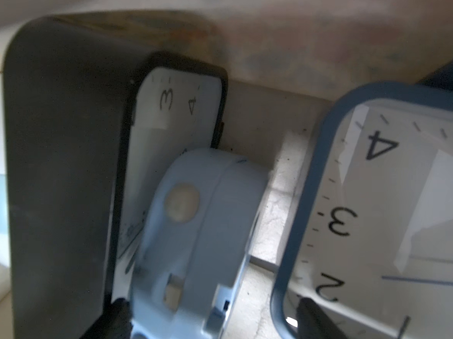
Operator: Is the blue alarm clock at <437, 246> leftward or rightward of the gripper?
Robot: Right for the blue alarm clock at <437, 246>.
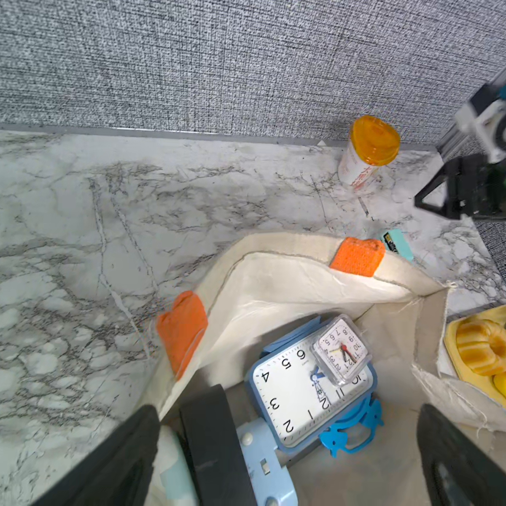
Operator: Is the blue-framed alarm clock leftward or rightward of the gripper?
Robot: Right for the blue-framed alarm clock.
